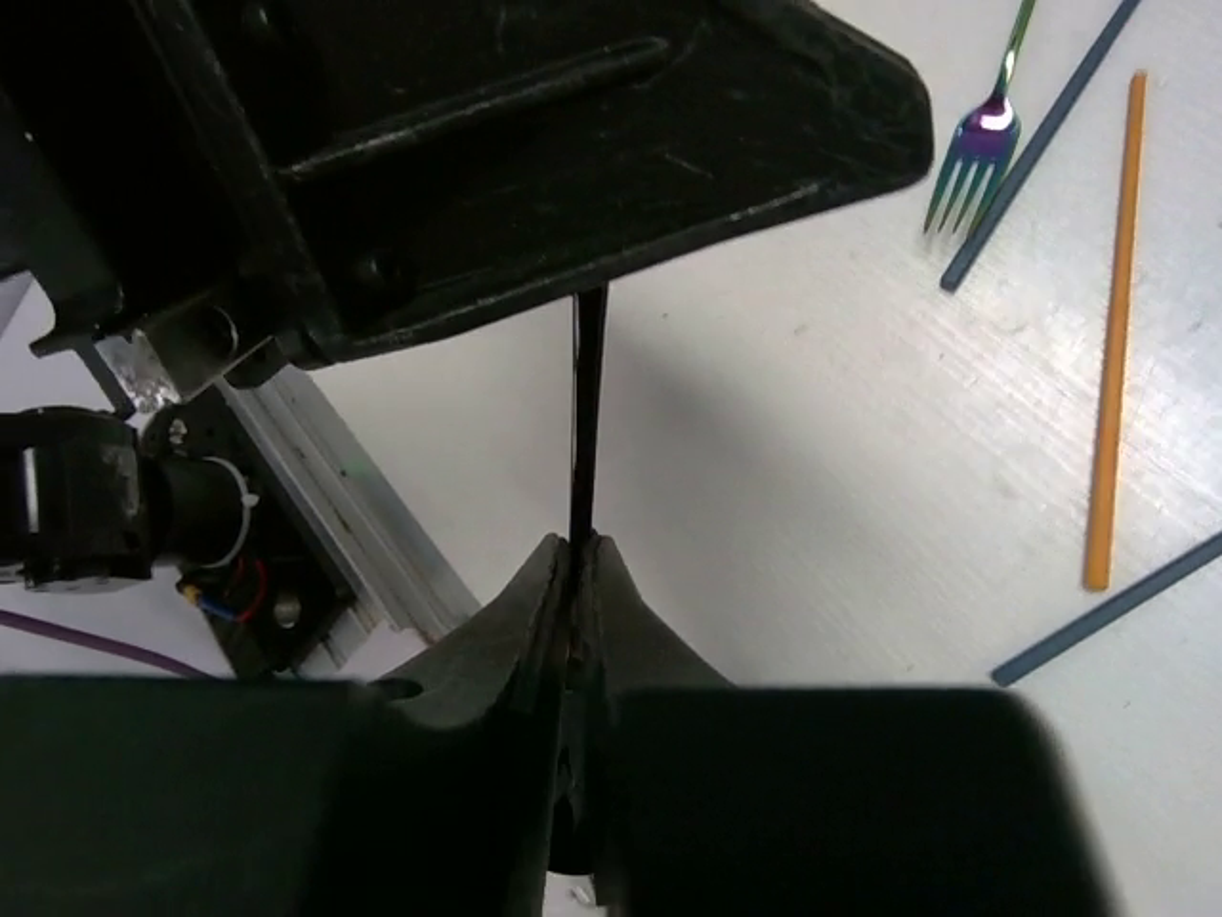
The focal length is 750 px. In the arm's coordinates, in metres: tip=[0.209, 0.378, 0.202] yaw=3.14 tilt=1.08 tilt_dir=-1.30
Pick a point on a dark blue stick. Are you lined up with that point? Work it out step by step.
Dark blue stick: pixel (1072, 94)
Going straight down, the gripper lands at: (791, 561)
Gap right in the image ≈ 0.113 m
Gap up in the image ≈ 0.175 m
Image right, in the arm's axes = (cos(yaw), sin(yaw)) = (cos(3.14), sin(3.14)) = (-1.000, 0.002)
Image up, in the arm's axes = (-sin(yaw), cos(yaw)) = (-0.002, -1.000)
Move = gap right × image right + gap up × image up = 0.113 × (-1.000, 0.002) + 0.175 × (-0.002, -1.000) = (-0.113, -0.175) m
Target = tip + move = (0.209, 0.378) + (-0.113, -0.175) = (0.096, 0.203) m
Distance to move = √((-0.113)² + (-0.175)²) = 0.208 m
Lined up (within 0.02 m)? 0.208 ≥ 0.02, so no
